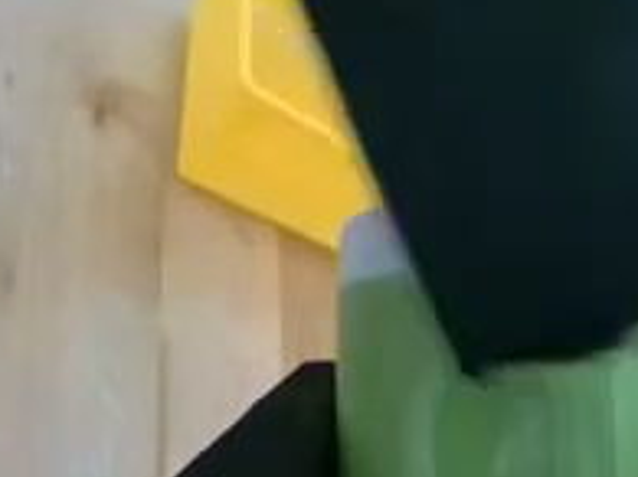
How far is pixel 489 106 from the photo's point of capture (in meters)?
0.066

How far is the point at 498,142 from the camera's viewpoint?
0.067m

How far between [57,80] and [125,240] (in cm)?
6.0

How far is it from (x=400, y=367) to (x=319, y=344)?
11.08 inches

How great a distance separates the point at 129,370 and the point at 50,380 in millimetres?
26

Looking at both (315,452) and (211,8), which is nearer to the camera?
(315,452)

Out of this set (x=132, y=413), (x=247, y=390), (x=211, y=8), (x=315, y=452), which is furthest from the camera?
(x=211, y=8)

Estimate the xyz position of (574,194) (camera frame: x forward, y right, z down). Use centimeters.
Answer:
(6.9, 1.7, -0.3)

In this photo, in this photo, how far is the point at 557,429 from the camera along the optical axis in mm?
82

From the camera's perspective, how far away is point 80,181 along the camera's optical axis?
1.093 ft

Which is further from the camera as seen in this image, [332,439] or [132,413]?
[132,413]

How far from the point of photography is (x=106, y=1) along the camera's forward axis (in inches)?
15.13

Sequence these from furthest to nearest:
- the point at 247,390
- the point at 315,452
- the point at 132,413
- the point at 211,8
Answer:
the point at 211,8 → the point at 247,390 → the point at 132,413 → the point at 315,452

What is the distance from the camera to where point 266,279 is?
365 mm

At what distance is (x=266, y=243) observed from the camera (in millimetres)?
374

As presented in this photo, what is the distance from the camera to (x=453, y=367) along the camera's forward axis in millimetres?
85

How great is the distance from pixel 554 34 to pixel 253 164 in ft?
0.947

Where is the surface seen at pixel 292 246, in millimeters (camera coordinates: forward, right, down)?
(383, -9, 3)

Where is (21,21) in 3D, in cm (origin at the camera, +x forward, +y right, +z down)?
(35.2, -9.7, -7.1)

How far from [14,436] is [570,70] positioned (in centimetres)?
23.7

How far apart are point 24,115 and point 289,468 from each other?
0.271 m

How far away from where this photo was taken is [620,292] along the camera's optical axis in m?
0.077
